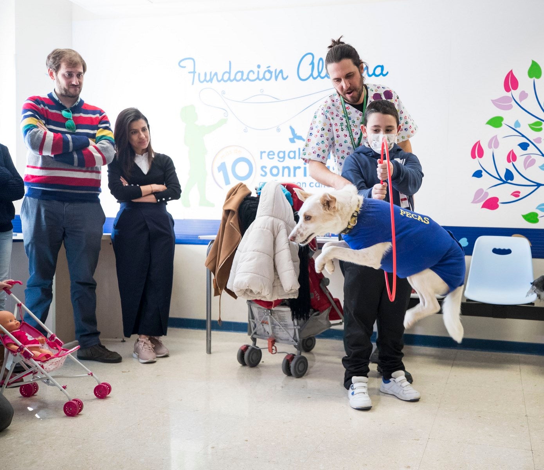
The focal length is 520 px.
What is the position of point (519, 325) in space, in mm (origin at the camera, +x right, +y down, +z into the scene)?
(1883, 689, 3994)

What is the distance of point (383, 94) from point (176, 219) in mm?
2599

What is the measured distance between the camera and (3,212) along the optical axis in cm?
316

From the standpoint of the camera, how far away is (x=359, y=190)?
7.18 ft

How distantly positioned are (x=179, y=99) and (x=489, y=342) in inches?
130

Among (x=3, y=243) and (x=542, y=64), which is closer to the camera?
(x=3, y=243)

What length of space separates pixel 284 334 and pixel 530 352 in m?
1.95

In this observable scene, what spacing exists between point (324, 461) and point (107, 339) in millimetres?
2755

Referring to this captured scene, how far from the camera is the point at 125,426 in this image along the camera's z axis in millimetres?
2480

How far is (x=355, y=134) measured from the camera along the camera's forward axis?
263 cm

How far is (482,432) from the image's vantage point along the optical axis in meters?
2.45

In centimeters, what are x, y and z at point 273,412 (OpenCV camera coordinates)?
(1, 91, 270)

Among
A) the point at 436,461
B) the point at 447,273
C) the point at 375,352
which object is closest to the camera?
the point at 447,273

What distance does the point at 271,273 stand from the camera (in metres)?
3.16

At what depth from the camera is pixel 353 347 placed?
2.91m

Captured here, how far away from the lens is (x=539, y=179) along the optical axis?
390 cm

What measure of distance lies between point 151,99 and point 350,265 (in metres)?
2.83

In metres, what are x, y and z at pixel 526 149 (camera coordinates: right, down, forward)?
(1.90, -0.64, 3.92)

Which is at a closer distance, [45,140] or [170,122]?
[45,140]

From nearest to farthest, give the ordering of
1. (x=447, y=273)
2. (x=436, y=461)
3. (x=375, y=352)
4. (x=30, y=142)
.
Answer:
(x=447, y=273), (x=436, y=461), (x=30, y=142), (x=375, y=352)

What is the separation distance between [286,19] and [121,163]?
1880 millimetres

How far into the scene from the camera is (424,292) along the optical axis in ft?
4.66

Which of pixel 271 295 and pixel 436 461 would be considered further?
pixel 271 295
